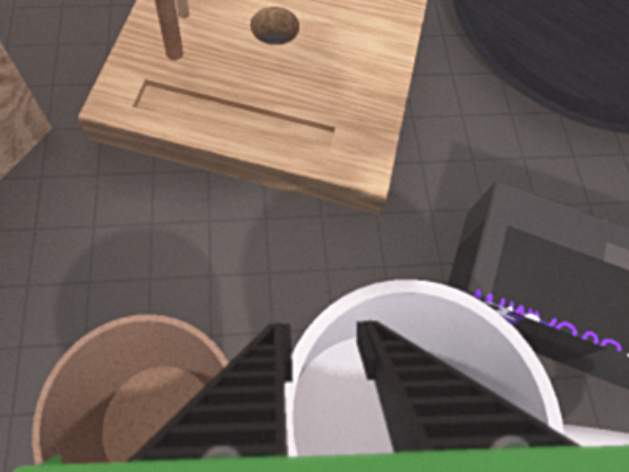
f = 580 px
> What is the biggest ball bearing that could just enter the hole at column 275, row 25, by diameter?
2.2 cm
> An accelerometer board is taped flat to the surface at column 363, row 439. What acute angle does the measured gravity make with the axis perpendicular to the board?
0°
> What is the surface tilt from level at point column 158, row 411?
0°
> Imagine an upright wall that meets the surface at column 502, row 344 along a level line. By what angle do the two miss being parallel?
1°
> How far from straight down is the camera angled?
21°
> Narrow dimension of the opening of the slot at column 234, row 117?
1.4 cm
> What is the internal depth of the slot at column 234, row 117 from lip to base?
0.4 cm
